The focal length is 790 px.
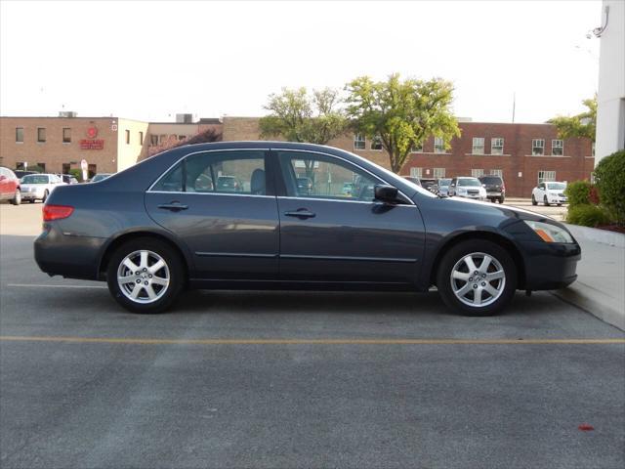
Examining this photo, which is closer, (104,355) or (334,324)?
(104,355)

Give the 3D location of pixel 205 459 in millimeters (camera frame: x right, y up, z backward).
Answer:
(-566, -1191, -4176)

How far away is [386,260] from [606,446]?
3.52m

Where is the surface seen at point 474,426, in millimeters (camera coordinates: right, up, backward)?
(958, -1137, -4676)

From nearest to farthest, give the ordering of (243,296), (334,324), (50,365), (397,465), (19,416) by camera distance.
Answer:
(397,465) < (19,416) < (50,365) < (334,324) < (243,296)

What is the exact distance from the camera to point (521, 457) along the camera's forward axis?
13.9 ft

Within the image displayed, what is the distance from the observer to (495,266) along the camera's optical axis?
776 cm

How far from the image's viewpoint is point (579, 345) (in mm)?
6777

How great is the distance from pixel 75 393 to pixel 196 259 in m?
2.65

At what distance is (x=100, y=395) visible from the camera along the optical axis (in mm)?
5277

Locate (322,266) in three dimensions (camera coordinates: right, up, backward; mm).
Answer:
(100, -310, -7711)

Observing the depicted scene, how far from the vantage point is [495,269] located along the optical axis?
7781 mm

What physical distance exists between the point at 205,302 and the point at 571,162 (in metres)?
68.0

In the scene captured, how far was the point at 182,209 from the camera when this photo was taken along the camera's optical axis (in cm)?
782

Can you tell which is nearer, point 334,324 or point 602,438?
point 602,438

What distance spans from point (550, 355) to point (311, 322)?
2.29m

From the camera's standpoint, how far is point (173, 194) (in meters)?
7.91

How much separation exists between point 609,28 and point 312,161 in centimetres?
1262

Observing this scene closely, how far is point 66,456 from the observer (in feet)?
13.8

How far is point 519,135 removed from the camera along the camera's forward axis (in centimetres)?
7212

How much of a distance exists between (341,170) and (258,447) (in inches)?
158

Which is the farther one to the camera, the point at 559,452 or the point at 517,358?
the point at 517,358

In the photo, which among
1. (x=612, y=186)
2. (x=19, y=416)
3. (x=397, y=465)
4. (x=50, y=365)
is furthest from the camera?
(x=612, y=186)
